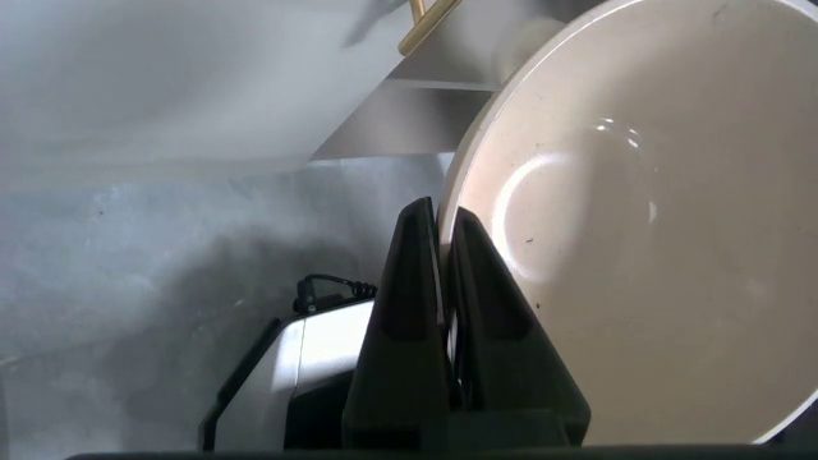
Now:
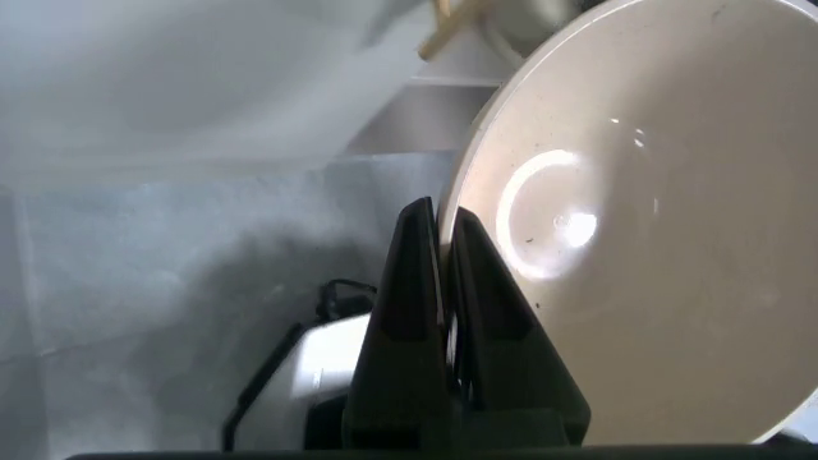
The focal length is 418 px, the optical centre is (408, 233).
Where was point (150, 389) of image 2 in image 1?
[120, 395]
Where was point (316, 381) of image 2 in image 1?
[295, 373]
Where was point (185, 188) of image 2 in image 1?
[157, 192]
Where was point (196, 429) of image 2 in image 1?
[169, 435]
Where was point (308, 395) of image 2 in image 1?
[287, 388]
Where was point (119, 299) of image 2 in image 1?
[88, 304]
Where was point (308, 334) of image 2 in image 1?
[288, 328]
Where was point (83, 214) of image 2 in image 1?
[51, 217]
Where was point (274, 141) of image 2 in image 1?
[254, 138]
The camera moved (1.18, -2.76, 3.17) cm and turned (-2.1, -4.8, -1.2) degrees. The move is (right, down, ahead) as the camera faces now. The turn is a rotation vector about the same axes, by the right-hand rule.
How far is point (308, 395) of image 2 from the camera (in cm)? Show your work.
Same point in image 1: (287, 388)
Lens distortion: small
Corrected for the turn = (287, 388) rotated by (2.1, 4.8, 1.2) degrees = (322, 366)
Shift in y = 366 − 395 = -29 px
Pixels from centre = 366 − 233 = 133 px
Depth = (focal length × move down − pixels from centre × move ahead) ÷ shift = (418 × (-2.76) − 133 × 3.17) ÷ (-29) = (-1153.68 − 421.61) ÷ (-29) = -1575.29 ÷ (-29) = 54.3 cm
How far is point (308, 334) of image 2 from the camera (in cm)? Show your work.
Same point in image 1: (288, 328)
Lens distortion: small
Corrected for the turn = (288, 328) rotated by (2.1, 4.8, 1.2) degrees = (324, 308)
Shift in y = 308 − 334 = -26 px
Pixels from centre = 308 − 233 = 75 px
Depth = (focal length × move down − pixels from centre × move ahead) ÷ shift = (418 × (-2.76) − 75 × 3.17) ÷ (-26) = (-1153.68 − 237.75) ÷ (-26) = -1391.43 ÷ (-26) = 53.5 cm
